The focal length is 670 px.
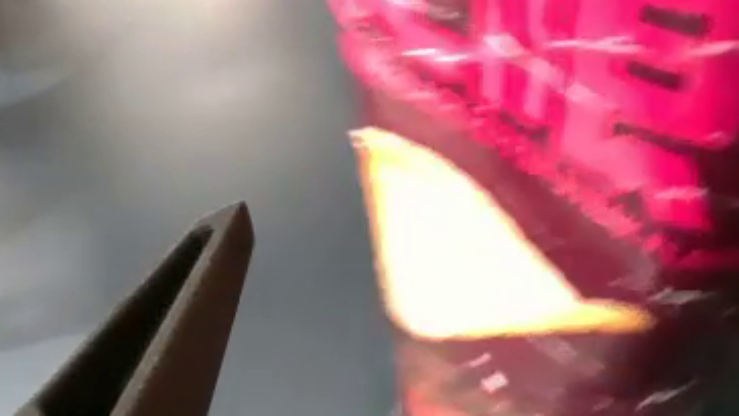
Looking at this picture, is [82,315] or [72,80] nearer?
[82,315]

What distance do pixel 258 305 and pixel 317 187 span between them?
4.9 cm

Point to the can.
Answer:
(569, 248)

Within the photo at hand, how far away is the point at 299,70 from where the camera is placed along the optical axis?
0.921 ft

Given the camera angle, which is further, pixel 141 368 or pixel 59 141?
pixel 59 141

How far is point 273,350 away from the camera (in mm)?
208

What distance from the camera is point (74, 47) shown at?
0.301 metres

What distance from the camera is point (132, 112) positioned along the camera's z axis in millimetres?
275

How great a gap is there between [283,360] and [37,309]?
8.4 cm

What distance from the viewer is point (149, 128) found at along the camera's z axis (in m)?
0.269

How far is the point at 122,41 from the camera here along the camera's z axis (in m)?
0.302

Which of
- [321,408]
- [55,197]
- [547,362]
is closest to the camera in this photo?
[547,362]

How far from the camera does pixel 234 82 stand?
28.0cm

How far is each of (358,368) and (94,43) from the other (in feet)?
0.625

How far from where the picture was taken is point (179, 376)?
0.303 ft

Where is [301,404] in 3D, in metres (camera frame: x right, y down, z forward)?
(-0.019, 0.057, 0.195)

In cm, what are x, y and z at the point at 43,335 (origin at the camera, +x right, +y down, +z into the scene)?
(-10.0, 4.0, 22.2)

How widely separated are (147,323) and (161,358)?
0.40 inches
